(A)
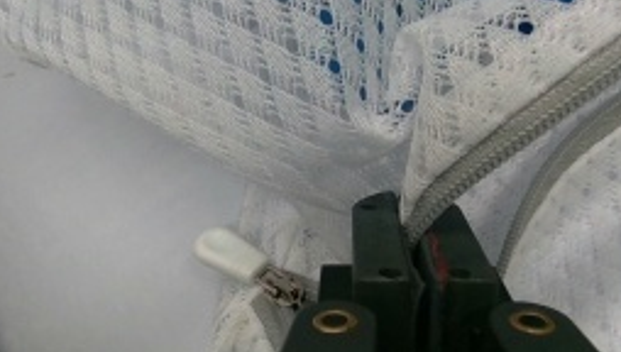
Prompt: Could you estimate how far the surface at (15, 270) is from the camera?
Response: approximately 15.0 cm

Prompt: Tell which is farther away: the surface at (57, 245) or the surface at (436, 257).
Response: the surface at (57, 245)

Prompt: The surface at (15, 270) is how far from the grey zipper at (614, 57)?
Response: approximately 15.2 cm

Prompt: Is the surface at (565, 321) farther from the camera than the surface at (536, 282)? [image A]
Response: no

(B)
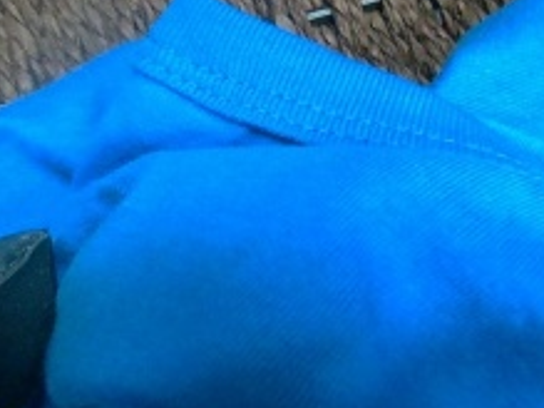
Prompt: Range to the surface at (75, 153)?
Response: approximately 9.6 cm

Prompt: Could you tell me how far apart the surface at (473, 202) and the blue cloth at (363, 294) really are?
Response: approximately 2.3 cm

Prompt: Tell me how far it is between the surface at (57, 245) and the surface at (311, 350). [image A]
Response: approximately 11.2 cm

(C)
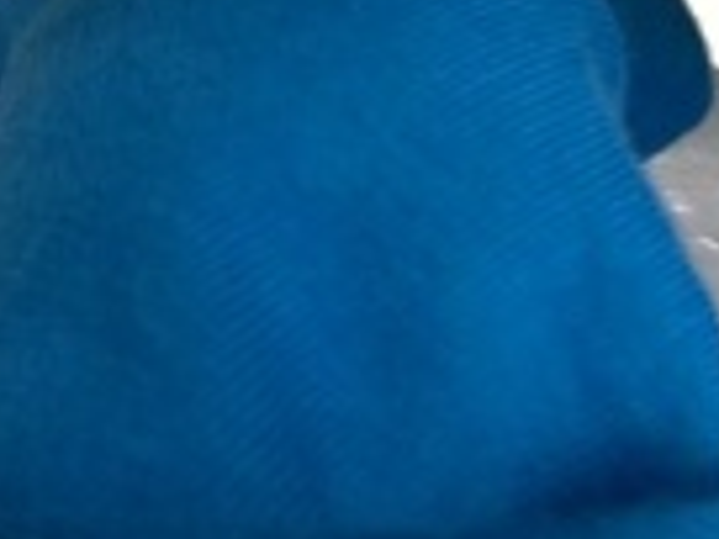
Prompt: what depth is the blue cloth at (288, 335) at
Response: approximately 7.6 cm

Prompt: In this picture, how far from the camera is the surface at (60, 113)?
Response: approximately 8.2 cm

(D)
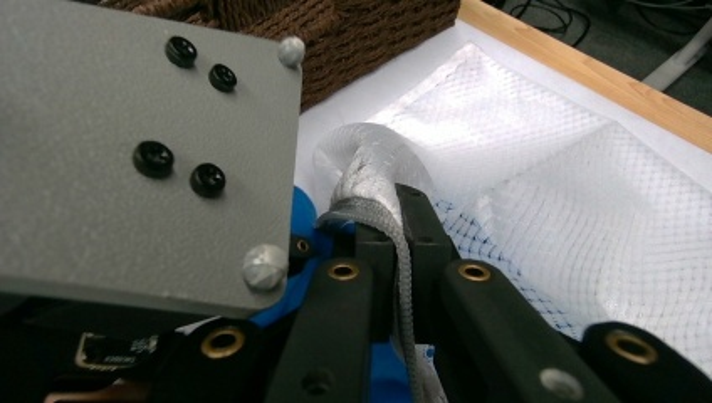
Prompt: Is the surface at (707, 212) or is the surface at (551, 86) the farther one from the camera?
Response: the surface at (551, 86)

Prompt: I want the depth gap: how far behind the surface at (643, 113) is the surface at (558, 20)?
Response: approximately 115.2 cm

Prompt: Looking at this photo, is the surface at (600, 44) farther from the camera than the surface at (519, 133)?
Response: yes

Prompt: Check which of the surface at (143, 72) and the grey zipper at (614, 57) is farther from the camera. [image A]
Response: the surface at (143, 72)

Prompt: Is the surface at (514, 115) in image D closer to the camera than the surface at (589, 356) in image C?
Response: no

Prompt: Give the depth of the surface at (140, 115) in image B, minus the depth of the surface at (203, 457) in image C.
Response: 2.3 cm

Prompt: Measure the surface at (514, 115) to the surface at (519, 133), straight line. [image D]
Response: approximately 1.7 cm

